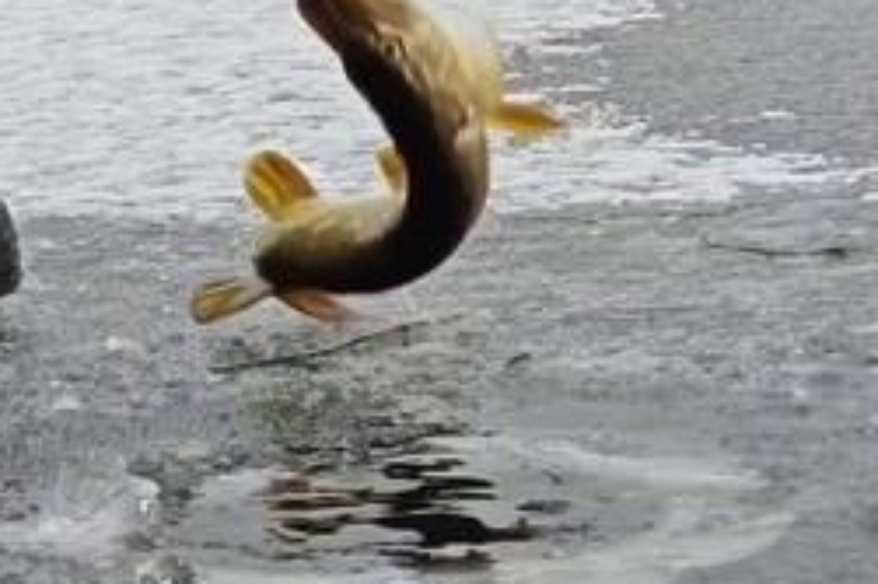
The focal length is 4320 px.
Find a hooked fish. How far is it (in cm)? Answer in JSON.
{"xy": [414, 166], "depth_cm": 252.7}
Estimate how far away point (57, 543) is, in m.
2.10
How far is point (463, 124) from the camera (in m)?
2.55
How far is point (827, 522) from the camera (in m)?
2.09
